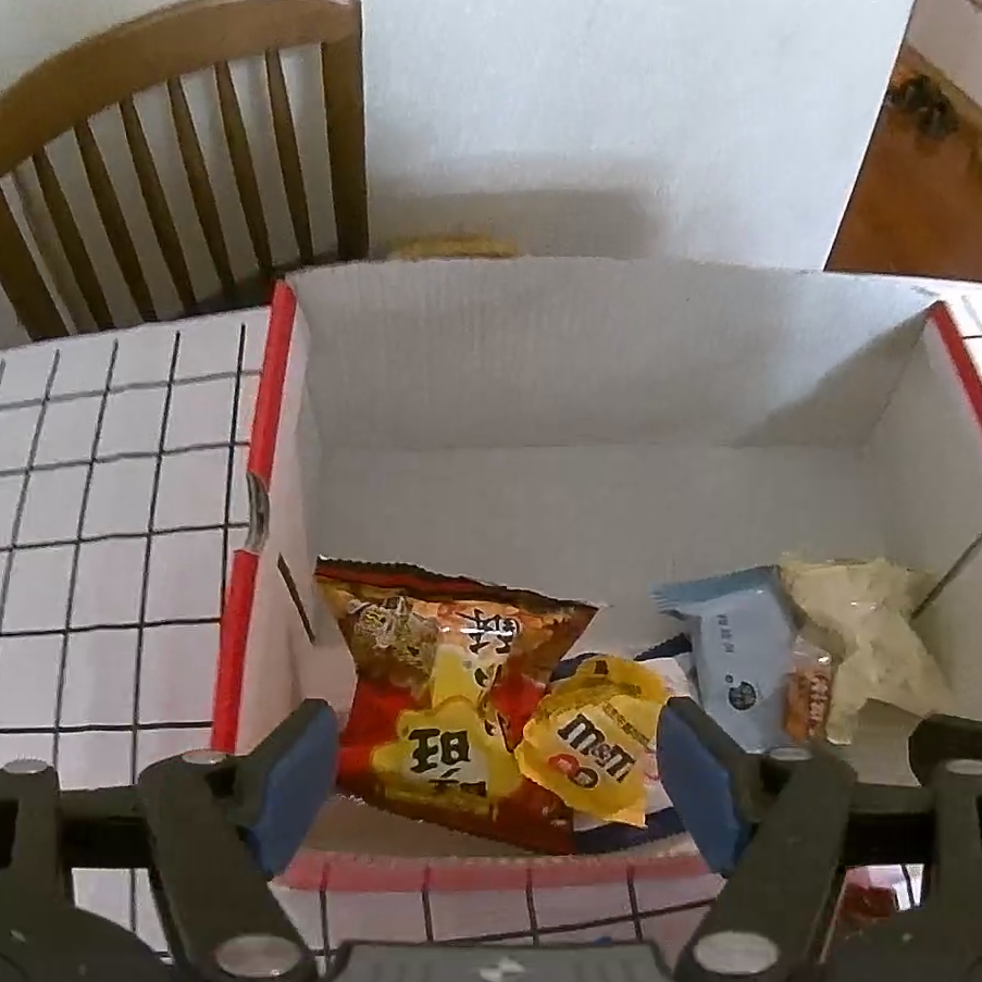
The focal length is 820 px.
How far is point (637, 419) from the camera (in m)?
0.367
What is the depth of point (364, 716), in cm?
26.4
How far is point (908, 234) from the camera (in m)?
1.726
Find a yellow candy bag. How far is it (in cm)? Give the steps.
Location: (588, 746)
Endpoints: (573, 809), (613, 656)
Span in pixels = √((613 - 573)² + (809 - 656)²) = 158 px
True span ≈ 5.3 cm
Depth = focal length · true span / span in pixels = 820 · 5.3 / 158 = 27.5 cm
